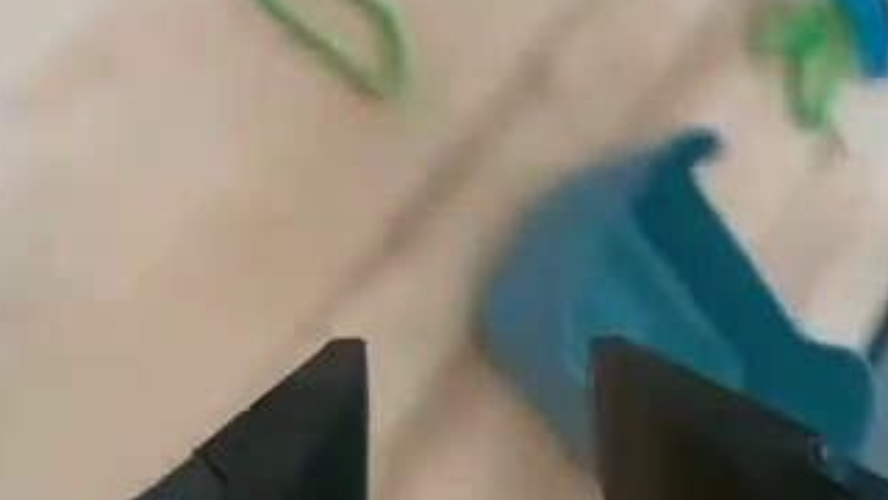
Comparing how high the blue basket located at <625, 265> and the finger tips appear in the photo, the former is higher.
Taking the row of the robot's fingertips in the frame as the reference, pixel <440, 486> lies below it.
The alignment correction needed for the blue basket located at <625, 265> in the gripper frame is 3.3 in to the right and 3.1 in down.
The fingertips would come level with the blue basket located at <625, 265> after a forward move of 9.3 in.
